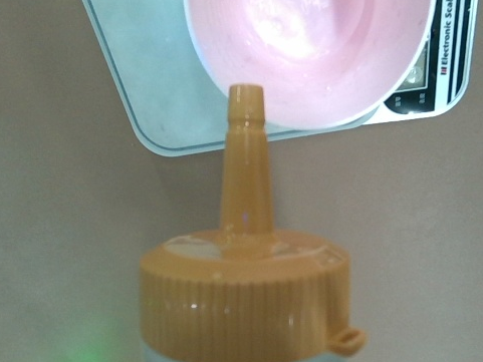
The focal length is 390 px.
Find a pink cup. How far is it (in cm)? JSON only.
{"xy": [329, 46], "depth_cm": 20.1}
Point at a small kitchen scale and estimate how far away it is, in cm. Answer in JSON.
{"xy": [176, 106], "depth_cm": 21.9}
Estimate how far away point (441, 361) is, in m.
0.398
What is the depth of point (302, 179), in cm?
28.4
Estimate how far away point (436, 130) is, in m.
0.262
